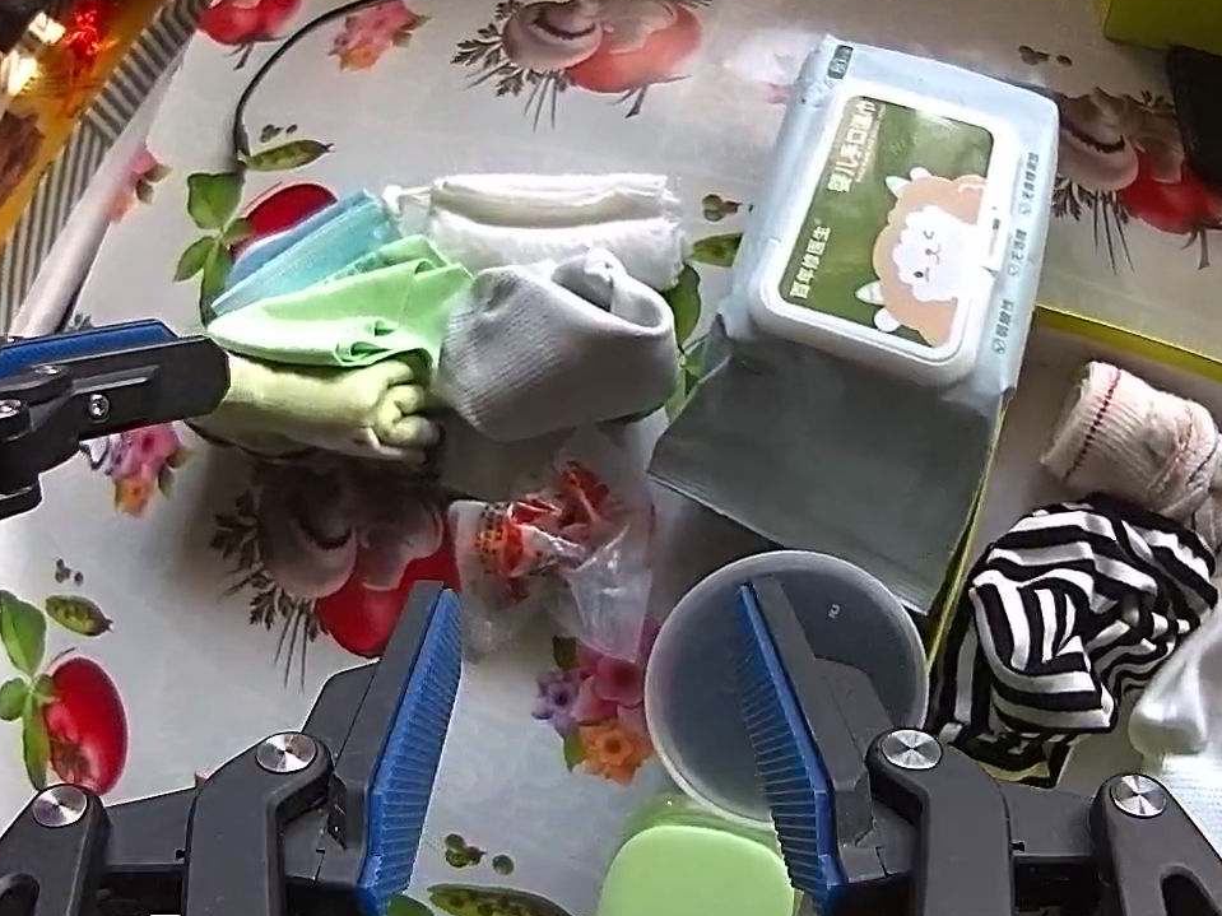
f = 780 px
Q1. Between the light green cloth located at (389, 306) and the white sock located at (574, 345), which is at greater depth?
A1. The light green cloth, I'd say.

